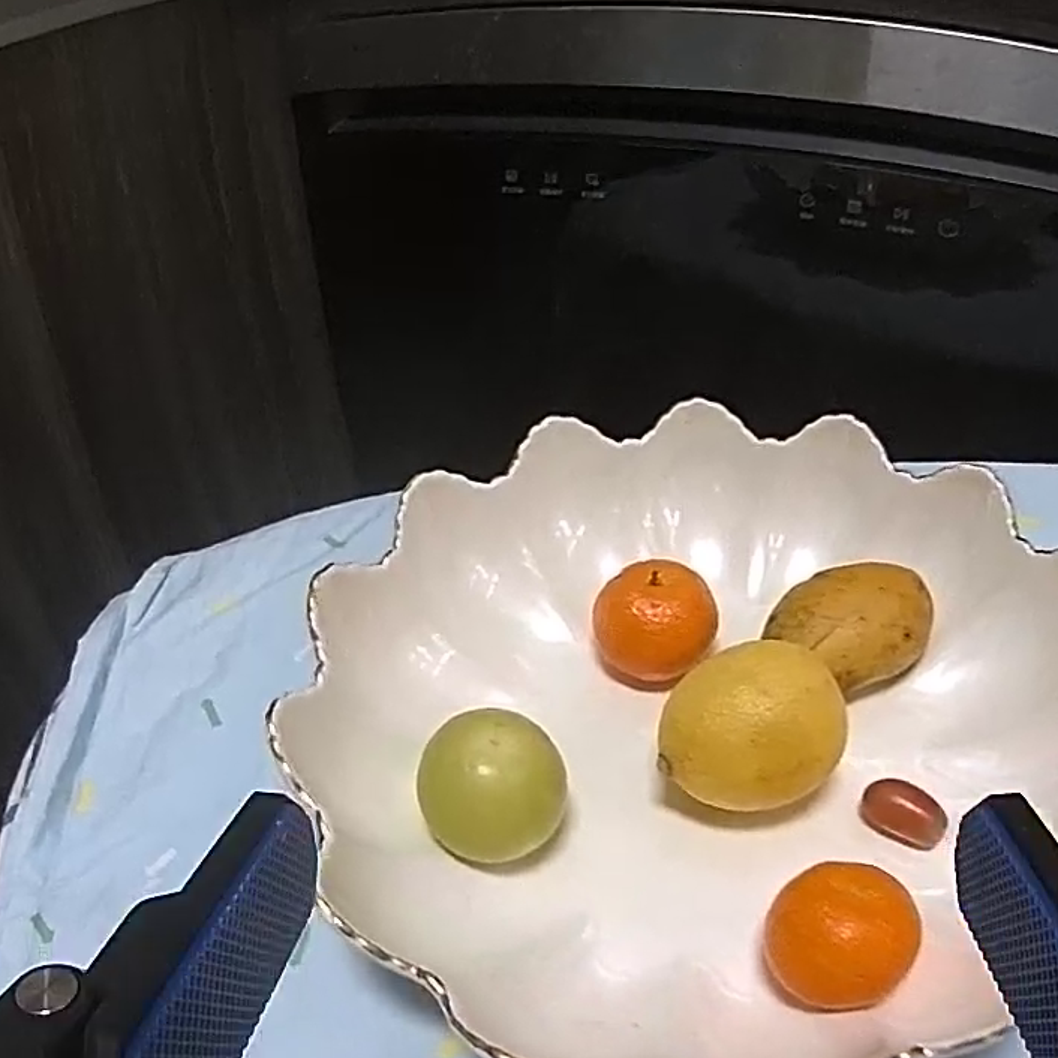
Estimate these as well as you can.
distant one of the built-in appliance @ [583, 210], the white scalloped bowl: The built-in appliance
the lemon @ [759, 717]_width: 6 centimetres
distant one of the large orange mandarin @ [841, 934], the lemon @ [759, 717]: The lemon
